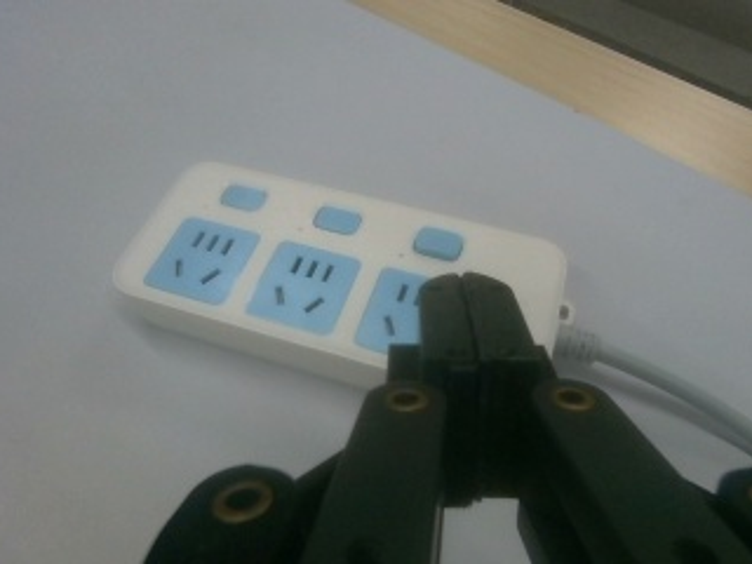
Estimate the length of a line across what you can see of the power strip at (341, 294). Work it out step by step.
Actual span: about 7.4 cm
Edge pixels: (323, 375), (364, 199)
Apparent span = sqrt((364 - 323)^2 + (375 - 199)^2) = 181 px
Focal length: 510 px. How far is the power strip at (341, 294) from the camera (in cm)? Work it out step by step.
Depth = focal length * actual span / apparent span = 510 * 7.4 / 181 = 20.9 cm
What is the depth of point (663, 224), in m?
0.25
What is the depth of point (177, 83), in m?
0.30
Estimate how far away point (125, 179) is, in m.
0.26
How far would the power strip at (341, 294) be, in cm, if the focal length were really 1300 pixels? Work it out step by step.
Depth = focal length * actual span / apparent span = 1300 * 7.4 / 181 = 53.1 cm
